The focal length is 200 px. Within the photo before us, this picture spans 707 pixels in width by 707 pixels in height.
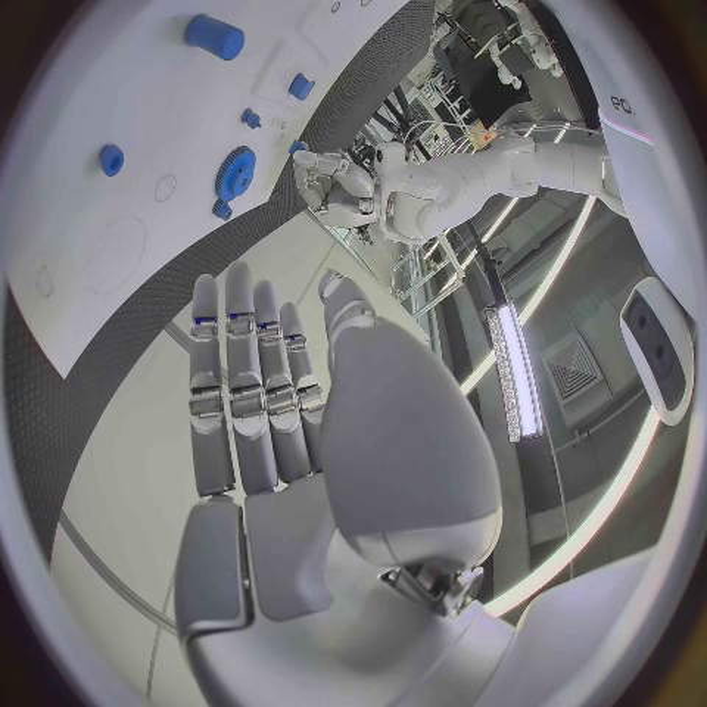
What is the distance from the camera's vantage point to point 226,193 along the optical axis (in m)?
0.192

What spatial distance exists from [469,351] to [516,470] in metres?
1.454

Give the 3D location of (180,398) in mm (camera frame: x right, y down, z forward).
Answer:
(-832, 178, 781)

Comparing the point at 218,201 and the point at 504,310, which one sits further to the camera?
the point at 504,310

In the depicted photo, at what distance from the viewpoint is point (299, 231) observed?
50.99 inches

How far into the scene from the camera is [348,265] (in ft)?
4.718

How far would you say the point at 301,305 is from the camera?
5.167 ft

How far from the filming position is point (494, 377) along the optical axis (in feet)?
7.004

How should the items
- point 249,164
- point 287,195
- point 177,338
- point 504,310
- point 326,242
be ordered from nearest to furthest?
point 249,164 → point 287,195 → point 504,310 → point 177,338 → point 326,242

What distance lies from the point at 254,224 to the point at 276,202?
0.076 m

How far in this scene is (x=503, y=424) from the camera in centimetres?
193.2

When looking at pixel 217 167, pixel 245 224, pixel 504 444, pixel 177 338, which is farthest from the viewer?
pixel 504 444

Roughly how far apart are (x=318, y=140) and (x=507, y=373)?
2.538 feet

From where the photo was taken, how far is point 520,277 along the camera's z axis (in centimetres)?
246.4

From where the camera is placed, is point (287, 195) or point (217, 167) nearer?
point (217, 167)

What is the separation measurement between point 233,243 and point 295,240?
1.071 meters

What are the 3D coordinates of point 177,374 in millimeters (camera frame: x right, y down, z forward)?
(-849, 84, 783)

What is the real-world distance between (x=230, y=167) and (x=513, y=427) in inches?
31.96

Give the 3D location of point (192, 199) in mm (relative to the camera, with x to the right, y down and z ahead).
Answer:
(-172, -138, 156)

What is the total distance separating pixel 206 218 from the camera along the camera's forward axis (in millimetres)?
208

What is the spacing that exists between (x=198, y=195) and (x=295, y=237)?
1.274 meters

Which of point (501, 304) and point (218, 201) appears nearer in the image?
point (218, 201)

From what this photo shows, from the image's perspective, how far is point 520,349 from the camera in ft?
1.705
